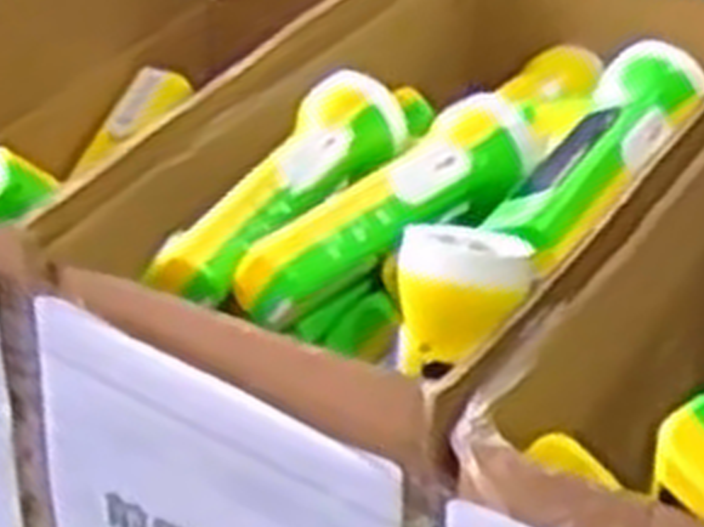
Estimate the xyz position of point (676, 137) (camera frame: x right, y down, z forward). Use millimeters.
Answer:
(158, -62, 848)

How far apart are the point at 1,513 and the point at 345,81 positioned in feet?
0.93

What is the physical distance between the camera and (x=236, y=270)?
0.73m

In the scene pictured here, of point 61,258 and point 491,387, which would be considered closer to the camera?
point 491,387

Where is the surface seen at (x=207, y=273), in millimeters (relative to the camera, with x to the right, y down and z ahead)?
(-64, 4, 753)

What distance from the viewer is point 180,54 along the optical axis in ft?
3.81

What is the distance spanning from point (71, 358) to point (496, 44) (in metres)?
0.39

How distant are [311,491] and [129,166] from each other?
21.0 cm

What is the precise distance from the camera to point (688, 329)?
85.1 centimetres

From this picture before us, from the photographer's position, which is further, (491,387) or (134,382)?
(134,382)

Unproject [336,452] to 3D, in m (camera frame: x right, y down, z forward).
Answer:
(-0.006, 0.074, 0.666)

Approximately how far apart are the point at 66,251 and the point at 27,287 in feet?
0.08

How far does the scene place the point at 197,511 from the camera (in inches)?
29.49

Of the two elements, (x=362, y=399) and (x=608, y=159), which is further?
(x=608, y=159)

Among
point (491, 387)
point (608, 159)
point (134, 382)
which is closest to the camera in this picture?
point (491, 387)

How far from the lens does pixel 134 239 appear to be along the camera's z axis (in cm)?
80.9

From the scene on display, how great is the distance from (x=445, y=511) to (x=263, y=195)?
206 mm

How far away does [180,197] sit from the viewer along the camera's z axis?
2.726 feet

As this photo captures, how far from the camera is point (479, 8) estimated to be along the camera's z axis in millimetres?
1029

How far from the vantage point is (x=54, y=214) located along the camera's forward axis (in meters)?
0.77

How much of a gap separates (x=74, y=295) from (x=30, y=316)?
0.082 ft

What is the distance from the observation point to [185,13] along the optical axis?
1163mm

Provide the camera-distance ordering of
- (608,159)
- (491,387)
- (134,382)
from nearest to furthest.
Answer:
(491,387) < (134,382) < (608,159)
